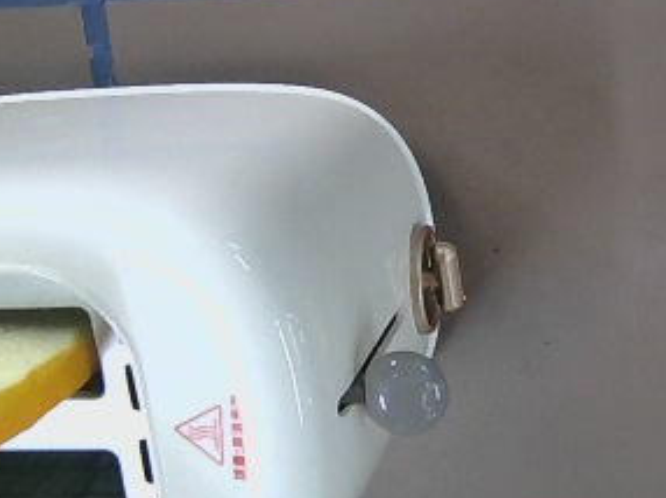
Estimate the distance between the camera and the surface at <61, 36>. 43.9cm
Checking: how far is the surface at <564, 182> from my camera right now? 40.5cm
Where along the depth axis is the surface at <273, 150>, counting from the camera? 33.0cm
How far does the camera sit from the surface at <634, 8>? 37.9cm
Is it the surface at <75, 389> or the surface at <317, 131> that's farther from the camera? The surface at <317, 131>
